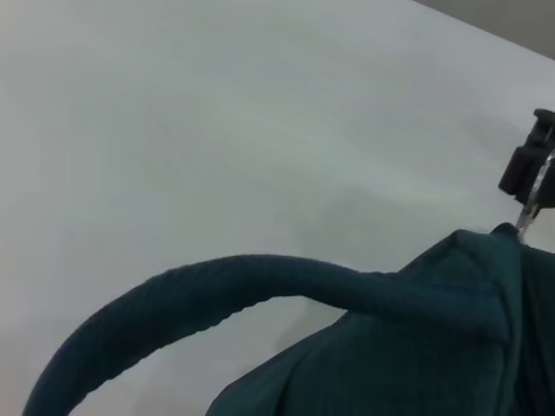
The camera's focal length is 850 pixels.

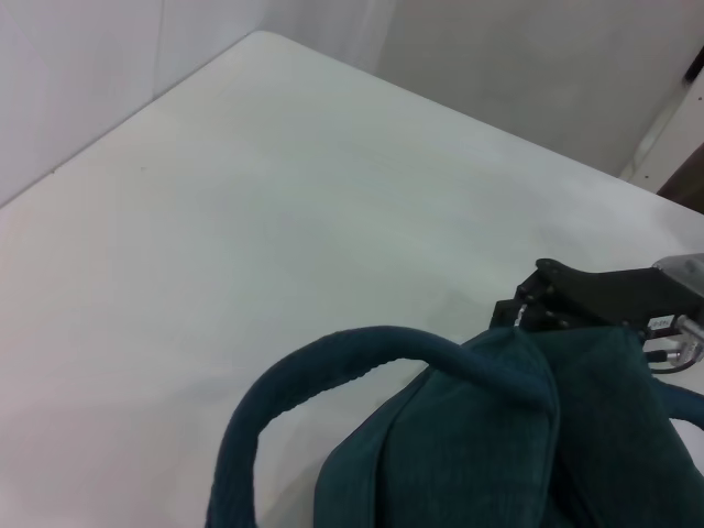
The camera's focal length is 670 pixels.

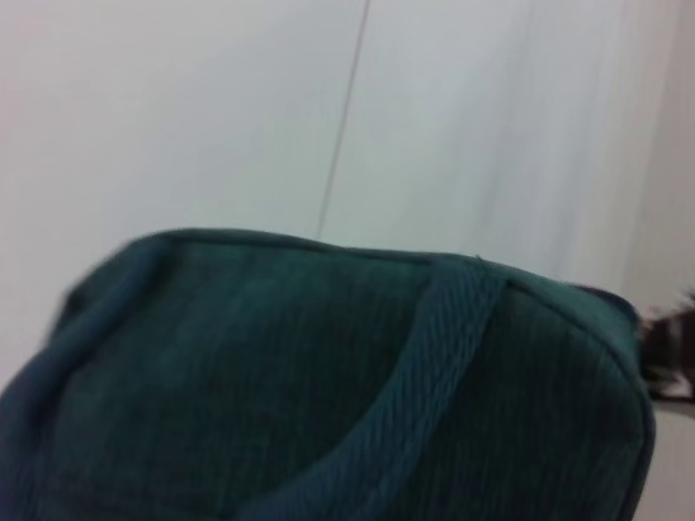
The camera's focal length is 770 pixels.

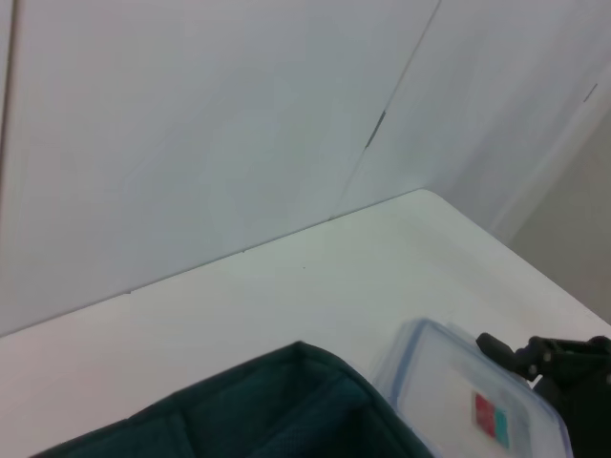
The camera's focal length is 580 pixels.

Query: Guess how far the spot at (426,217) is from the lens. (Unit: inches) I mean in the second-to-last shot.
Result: 35.7
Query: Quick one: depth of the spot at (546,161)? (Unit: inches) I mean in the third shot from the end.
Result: 30.1
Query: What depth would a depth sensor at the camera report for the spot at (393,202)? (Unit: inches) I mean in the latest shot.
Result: 30.5
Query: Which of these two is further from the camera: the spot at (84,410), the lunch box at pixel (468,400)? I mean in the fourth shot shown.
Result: lunch box at pixel (468,400)
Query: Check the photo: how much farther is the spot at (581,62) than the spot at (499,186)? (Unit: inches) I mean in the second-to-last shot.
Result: 6.3
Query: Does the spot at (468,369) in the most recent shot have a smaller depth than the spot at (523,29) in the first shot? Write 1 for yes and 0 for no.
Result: 1
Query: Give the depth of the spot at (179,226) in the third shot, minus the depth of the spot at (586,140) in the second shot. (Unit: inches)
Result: -41.2
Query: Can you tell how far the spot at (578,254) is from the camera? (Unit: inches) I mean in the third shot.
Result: 53.8
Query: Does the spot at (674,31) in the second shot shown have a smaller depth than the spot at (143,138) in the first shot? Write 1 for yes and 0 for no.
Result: 0
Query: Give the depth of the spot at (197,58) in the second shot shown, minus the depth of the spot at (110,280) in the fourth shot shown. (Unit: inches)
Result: 7.8
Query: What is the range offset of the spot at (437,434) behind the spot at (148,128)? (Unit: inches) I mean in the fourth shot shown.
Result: 4.9
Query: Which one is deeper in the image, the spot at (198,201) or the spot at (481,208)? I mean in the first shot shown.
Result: spot at (481,208)
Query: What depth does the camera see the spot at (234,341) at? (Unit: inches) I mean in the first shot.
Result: 17.3
